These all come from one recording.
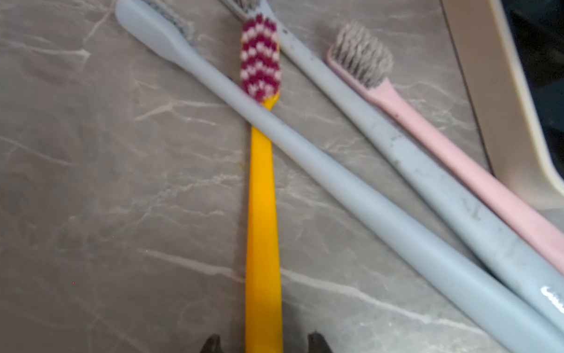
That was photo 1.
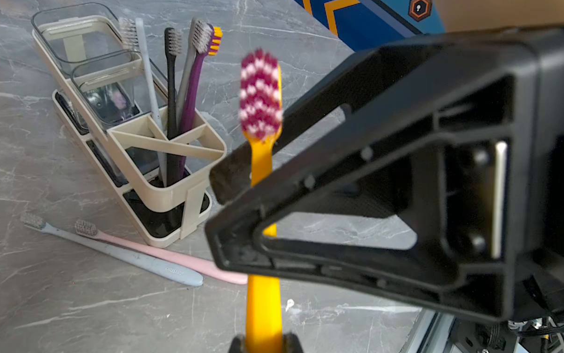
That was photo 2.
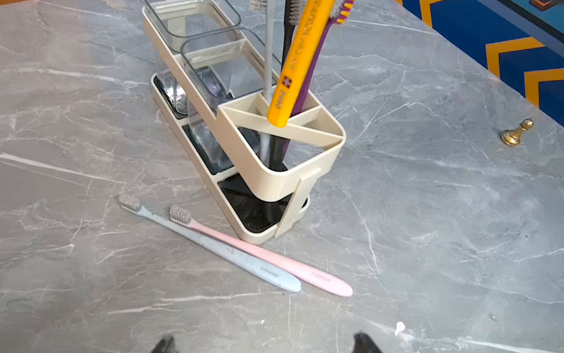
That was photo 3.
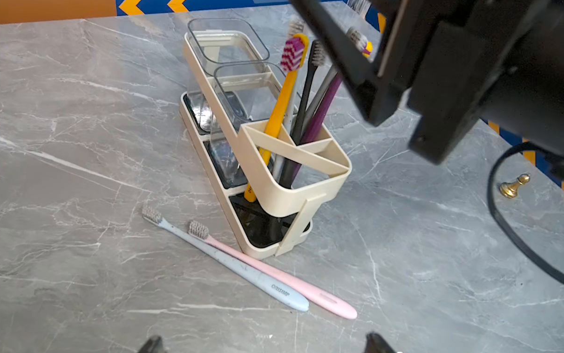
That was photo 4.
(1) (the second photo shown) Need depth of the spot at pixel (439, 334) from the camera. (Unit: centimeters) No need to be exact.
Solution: 39 centimeters
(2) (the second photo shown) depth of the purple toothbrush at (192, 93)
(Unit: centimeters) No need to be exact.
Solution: 28 centimeters
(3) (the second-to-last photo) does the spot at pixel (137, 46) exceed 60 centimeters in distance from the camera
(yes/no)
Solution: no
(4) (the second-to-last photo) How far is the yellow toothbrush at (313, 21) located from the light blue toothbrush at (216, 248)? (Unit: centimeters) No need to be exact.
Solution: 20 centimeters
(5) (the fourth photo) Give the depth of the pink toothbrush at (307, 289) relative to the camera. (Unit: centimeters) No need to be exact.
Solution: 31 centimeters
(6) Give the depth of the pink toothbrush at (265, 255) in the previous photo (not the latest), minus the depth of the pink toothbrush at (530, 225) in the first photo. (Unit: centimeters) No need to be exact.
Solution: 19 centimeters
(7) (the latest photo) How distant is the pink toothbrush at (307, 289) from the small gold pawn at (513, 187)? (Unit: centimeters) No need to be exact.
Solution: 39 centimeters
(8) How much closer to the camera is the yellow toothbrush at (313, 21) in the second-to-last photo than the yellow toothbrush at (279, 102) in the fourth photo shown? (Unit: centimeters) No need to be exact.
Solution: 9 centimeters
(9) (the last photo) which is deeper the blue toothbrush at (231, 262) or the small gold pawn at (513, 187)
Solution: the small gold pawn
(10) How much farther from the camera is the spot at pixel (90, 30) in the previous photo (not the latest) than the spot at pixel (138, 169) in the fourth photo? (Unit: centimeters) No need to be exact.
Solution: 7 centimeters
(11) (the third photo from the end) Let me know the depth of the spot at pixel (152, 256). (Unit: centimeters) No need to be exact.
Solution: 32 centimeters
